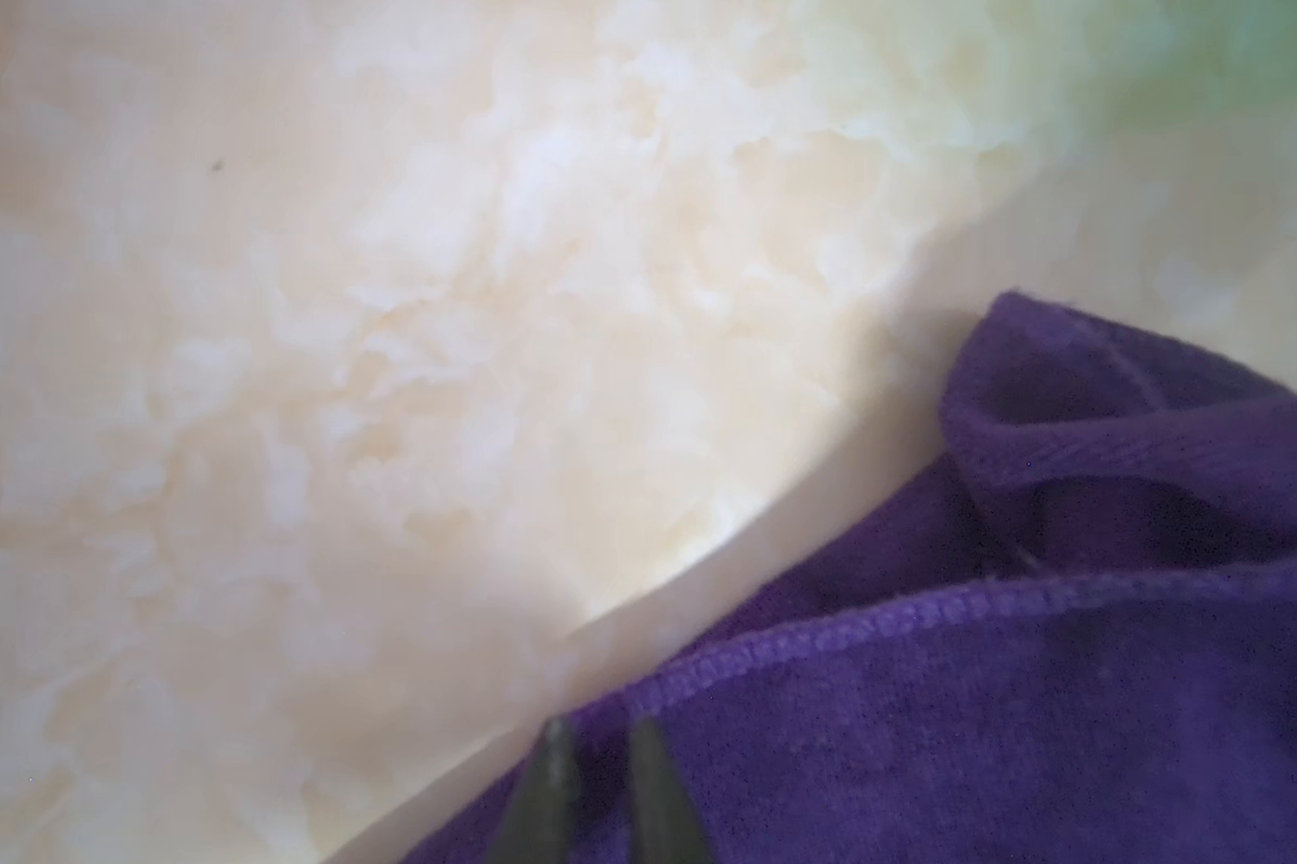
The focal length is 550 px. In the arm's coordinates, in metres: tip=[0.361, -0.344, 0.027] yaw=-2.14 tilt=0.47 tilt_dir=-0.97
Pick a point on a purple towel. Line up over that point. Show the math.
Purple towel: pixel (1055, 707)
Spot straight below the gripper: (589, 744)
Gap right in the picture ~ 0.072 m
Gap up in the picture ~ 0.009 m
Picture right, in the arm's axes = (cos(yaw), sin(yaw)) = (cos(-2.14), sin(-2.14)) = (-0.539, -0.842)
Picture up, in the arm's axes = (-sin(yaw), cos(yaw)) = (0.842, -0.539)
Move = gap right * picture right + gap up * picture up = 0.072 * (-0.539, -0.842) + 0.009 * (0.842, -0.539) = (-0.031, -0.065) m
Goal = tip + move = (0.361, -0.344) + (-0.031, -0.065) = (0.330, -0.409) m
Distance to move = sqrt((-0.031)**2 + (-0.065)**2) = 0.072 m
Already lined up (within 0.02 m)? 0.072 >= 0.02, so no
